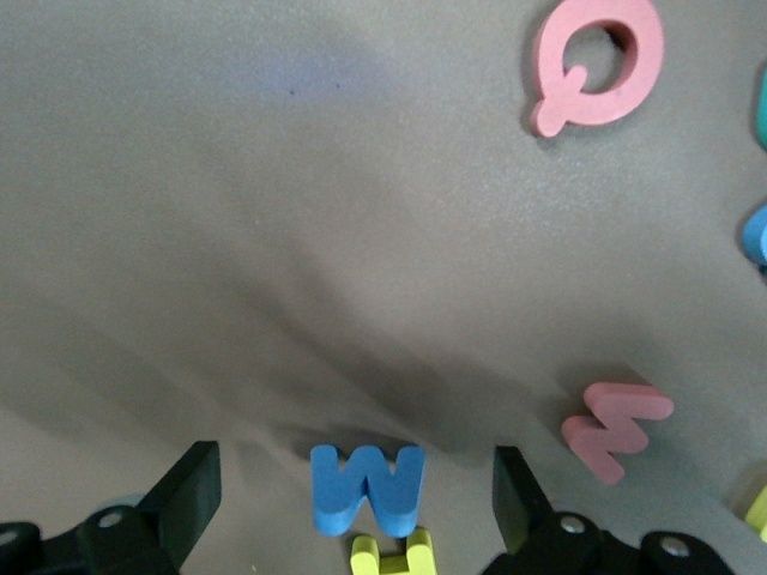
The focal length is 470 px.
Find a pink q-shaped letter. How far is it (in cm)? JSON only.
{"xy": [632, 20], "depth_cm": 11.5}
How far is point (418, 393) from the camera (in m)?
0.153
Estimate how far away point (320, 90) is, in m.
0.126
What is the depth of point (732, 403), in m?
0.155
